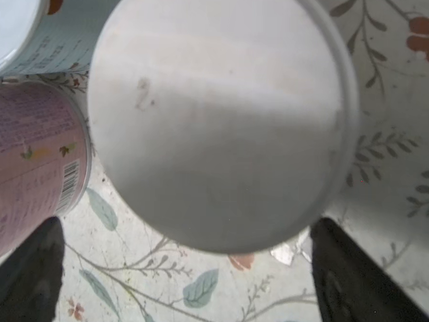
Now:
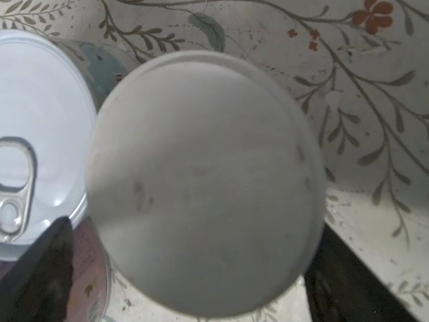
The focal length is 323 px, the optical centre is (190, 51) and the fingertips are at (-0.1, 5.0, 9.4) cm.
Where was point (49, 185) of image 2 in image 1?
[4, 11]
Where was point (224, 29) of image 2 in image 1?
out of view
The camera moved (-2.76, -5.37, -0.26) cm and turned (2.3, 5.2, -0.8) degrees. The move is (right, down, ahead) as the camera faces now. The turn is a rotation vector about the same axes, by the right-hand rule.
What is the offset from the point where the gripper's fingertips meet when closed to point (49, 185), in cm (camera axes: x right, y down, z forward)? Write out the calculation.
Same point in image 1: (4, 11)
Lens distortion: small
With the camera's turn undone = (4, 11) rotated by (-2.3, -5.2, 0.8) degrees = (-36, 19)
Shift in y = 19 - 185 = -166 px
Pixels from centre = 19 - 51 = -32 px
Depth = (focal length * move down - pixels from centre * move ahead) / shift = (323 * (-5.37) - (-32) * (-0.26)) / (-166) = (-1734.51 - 8.32) / (-166) = -1742.83 / (-166) = 10.5 cm
Right of the camera: about -4.6 cm
Down from the camera: about 4.1 cm
From the fingertips = (right, down, depth) - fingertips = (-4.6, 4.1, 10.5) - (-0.1, 5.0, 9.4) = (-4.5, -0.9, 1.1) cm
Would closing now pinch that exact spot? maybe
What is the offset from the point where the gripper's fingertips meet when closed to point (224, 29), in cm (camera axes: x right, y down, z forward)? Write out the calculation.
Same point in image 1: out of view, so can't triangulate
Estimated depth: about 15.9 cm
Right of the camera = (x - centre x) * depth / focal length = (224 - 190) * 15.9 / 323 = 1.7 cm
Down from the camera = (y - centre y) * depth / focal length = (29 - 51) * 15.9 / 323 = -1.1 cm
From the fingertips = (right, down, depth) - fingertips = (1.7, -1.1, 15.9) - (-0.1, 5.0, 9.4) = (1.8, -6.1, 6.5) cm
Would closing now pinch that exact spot? no
